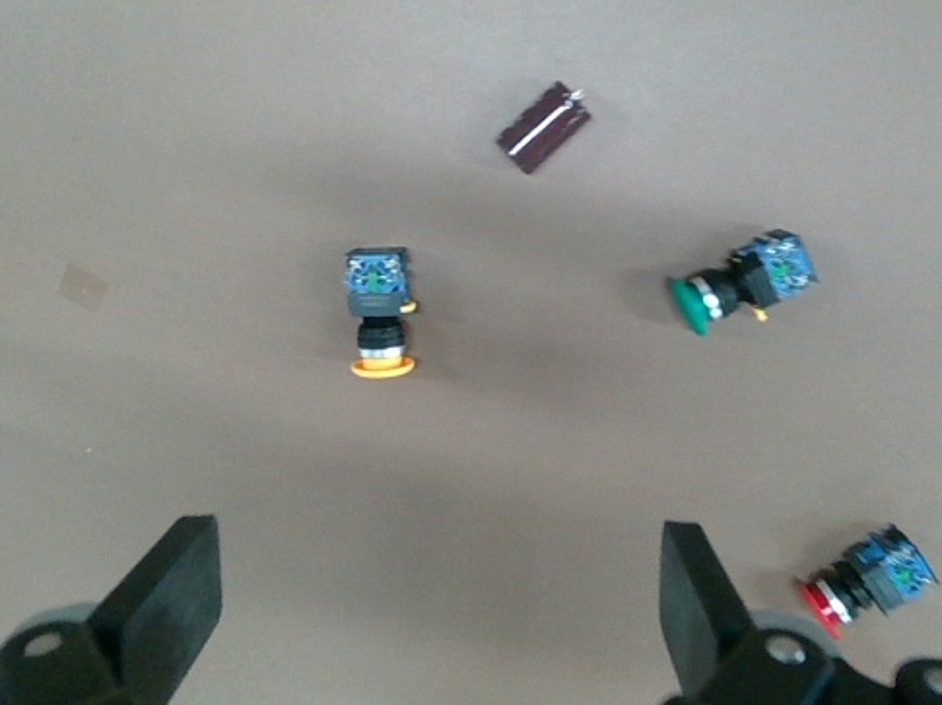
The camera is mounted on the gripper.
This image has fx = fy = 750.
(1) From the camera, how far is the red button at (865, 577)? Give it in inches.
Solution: 18.9 inches
